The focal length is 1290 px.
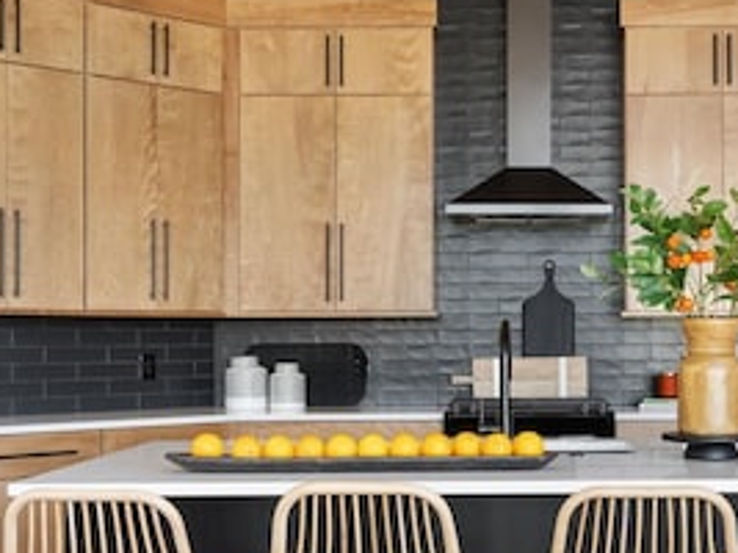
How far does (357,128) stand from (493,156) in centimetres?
65

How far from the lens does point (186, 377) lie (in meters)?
6.26

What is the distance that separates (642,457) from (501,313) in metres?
2.74

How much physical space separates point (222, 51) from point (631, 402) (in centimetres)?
247

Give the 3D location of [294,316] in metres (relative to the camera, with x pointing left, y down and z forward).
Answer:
(0.34, 0.19, 5.98)

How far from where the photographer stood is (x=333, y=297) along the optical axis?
591 centimetres

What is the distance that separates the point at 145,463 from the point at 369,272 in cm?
265

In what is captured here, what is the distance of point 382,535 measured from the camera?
3.04 metres

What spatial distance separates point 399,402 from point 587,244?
3.77 ft

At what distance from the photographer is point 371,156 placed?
5924 mm

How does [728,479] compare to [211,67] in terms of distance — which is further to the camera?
[211,67]

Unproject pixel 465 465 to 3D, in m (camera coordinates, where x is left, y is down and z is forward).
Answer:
(-0.23, 0.44, 2.99)

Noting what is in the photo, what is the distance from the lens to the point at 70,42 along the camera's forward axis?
18.0ft

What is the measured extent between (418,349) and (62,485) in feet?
11.3

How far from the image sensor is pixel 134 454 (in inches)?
142

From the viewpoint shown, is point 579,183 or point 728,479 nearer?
point 728,479

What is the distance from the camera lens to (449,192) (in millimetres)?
6082

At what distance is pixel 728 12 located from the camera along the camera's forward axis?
223 inches

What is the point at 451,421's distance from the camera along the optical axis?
5.34 meters

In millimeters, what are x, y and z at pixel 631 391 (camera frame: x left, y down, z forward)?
(-1229, 537, 5948)
